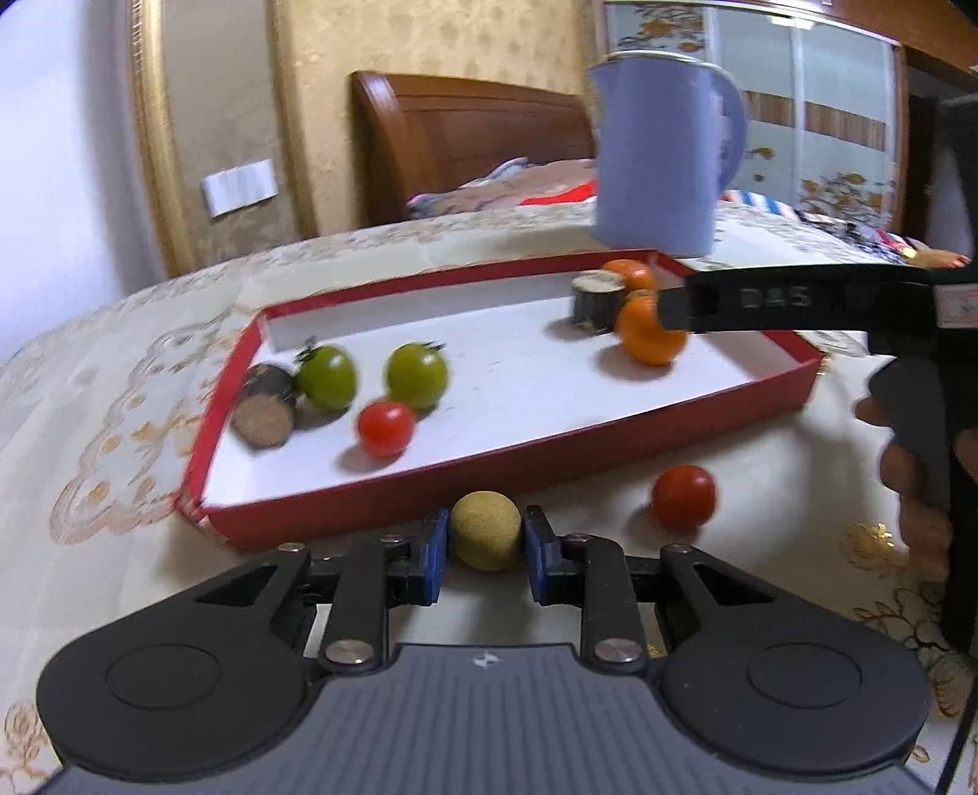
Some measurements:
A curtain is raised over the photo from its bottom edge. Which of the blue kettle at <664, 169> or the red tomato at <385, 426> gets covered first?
the red tomato

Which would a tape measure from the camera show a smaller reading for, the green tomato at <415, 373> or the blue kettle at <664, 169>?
the green tomato

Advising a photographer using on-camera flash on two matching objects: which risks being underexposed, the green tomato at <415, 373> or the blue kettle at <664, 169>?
the blue kettle

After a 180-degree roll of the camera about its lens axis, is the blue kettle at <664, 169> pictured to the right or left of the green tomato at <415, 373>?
left

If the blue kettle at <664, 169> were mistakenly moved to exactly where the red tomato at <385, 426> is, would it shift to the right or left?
left

